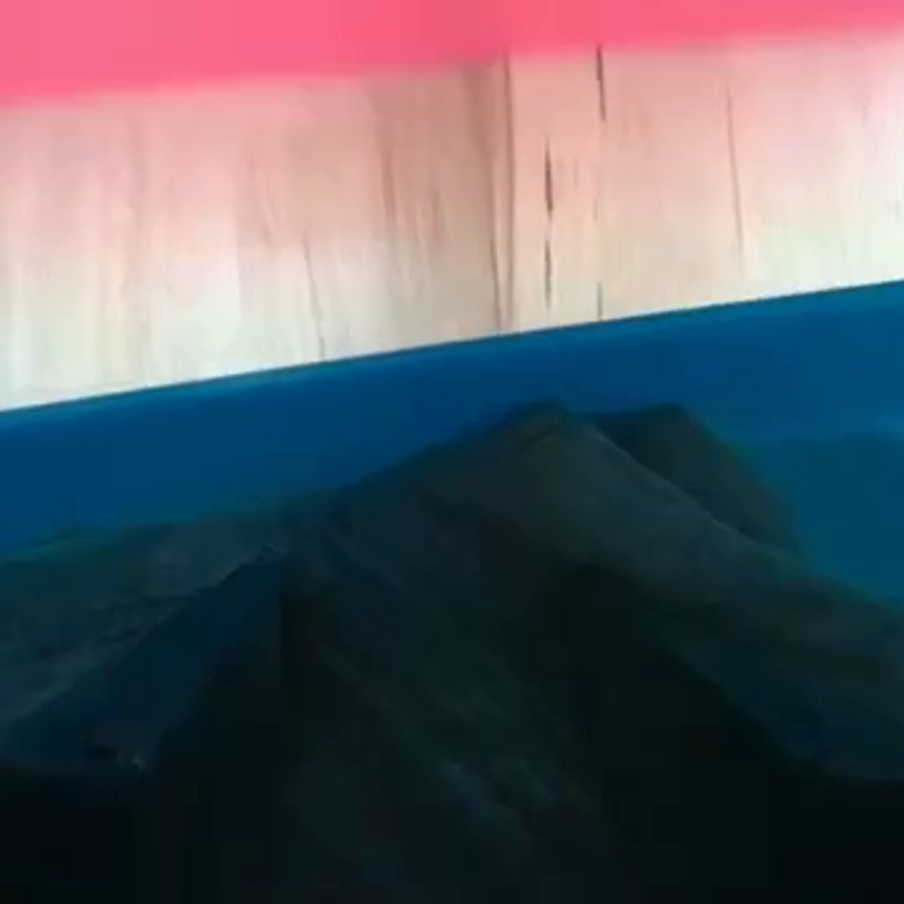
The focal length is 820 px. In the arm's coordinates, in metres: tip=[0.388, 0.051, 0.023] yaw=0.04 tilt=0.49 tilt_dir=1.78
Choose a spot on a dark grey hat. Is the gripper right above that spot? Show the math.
Dark grey hat: pixel (511, 626)
Going straight down, the gripper lands at: (429, 589)
Error right in the picture ~ 0.013 m
Error up in the picture ~ -0.007 m
Picture right, in the arm's axes = (cos(yaw), sin(yaw)) = (cos(0.04), sin(0.04)) = (0.999, 0.040)
Picture up, in the arm's axes = (-sin(yaw), cos(yaw)) = (-0.040, 0.999)
Move = error right * picture right + error up * picture up = 0.013 * (0.999, 0.040) + (-0.007) * (-0.040, 0.999) = (0.013, -0.006) m
Goal = tip + move = (0.388, 0.051) + (0.013, -0.006) = (0.401, 0.045) m
Distance to move = sqrt(0.013**2 + (-0.006)**2) = 0.014 m
Lined up (within 0.02 m)? 0.014 < 0.02, so yes
